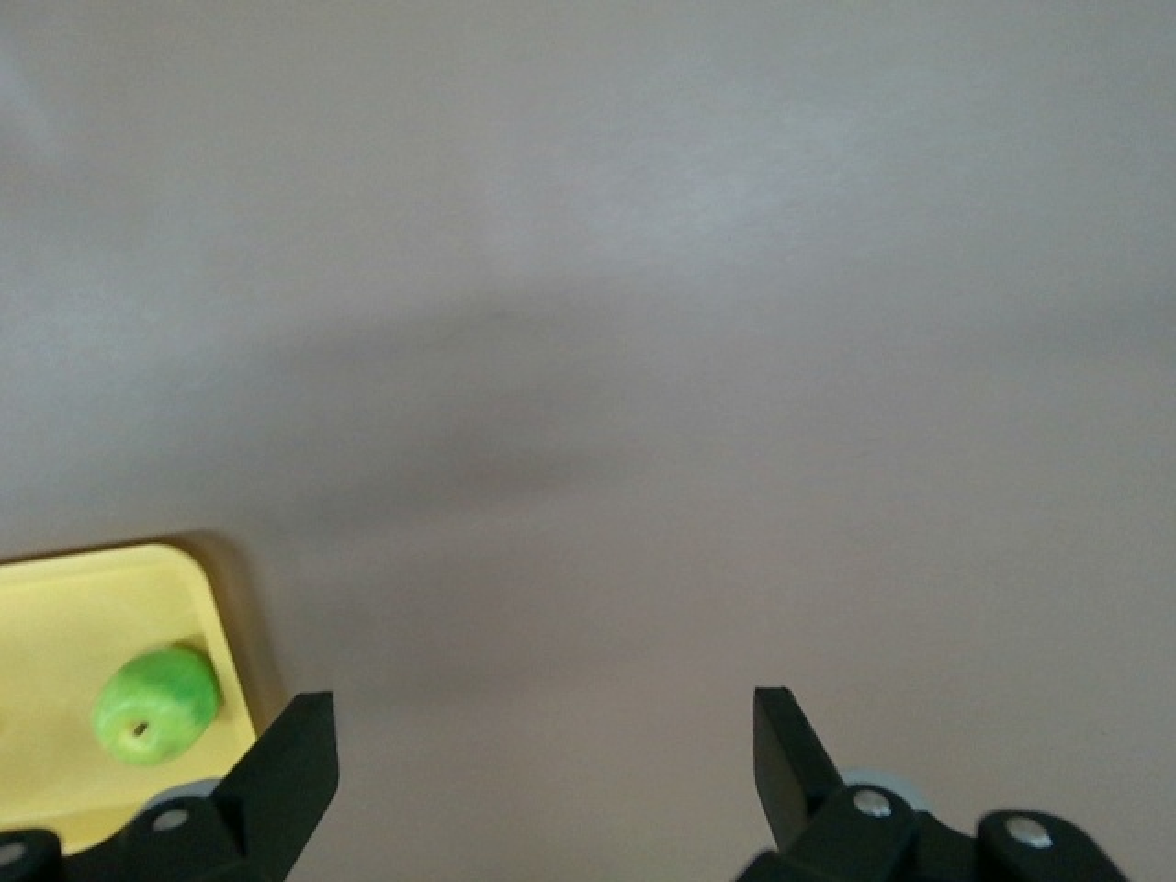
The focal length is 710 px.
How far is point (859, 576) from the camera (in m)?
0.559
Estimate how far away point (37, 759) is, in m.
0.604
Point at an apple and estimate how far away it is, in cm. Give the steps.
Position in the image: (158, 702)
Edge pixels: (121, 669), (193, 742)
Apparent size = sqrt((193 - 121)^2 + (742 - 669)^2) = 103 px
True size ≈ 7.6 cm
Distance from the camera = focal length * true size / apparent size = 710 * 7.6 / 103 = 52.4 cm
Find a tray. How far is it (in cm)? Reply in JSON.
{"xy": [72, 607], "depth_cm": 56.5}
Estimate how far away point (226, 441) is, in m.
0.534
